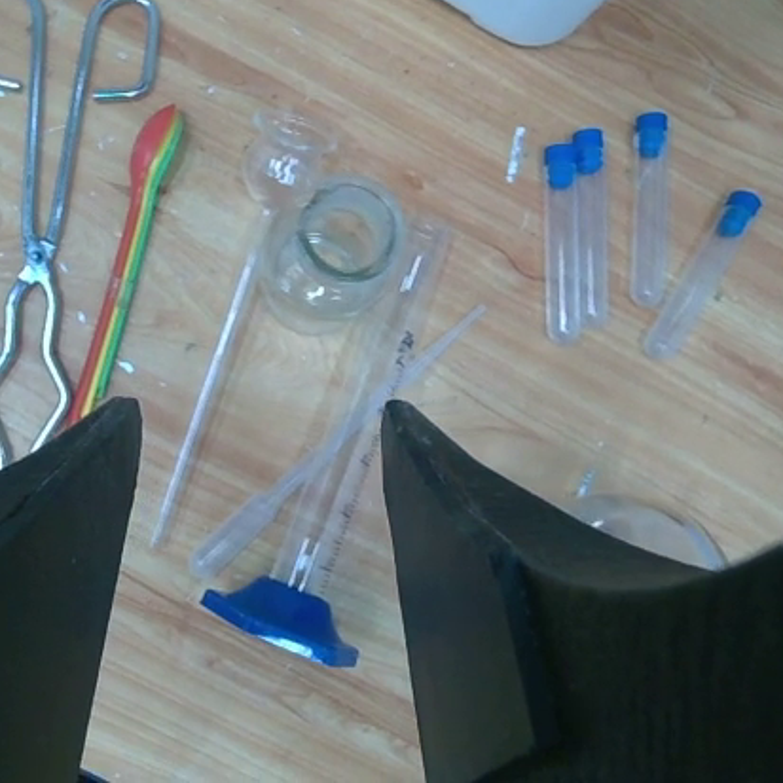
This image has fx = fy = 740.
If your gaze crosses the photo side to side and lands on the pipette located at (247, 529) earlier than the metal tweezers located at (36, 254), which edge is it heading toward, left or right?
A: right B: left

B

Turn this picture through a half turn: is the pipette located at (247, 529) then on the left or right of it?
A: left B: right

B

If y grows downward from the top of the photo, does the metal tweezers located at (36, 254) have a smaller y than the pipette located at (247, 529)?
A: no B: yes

B

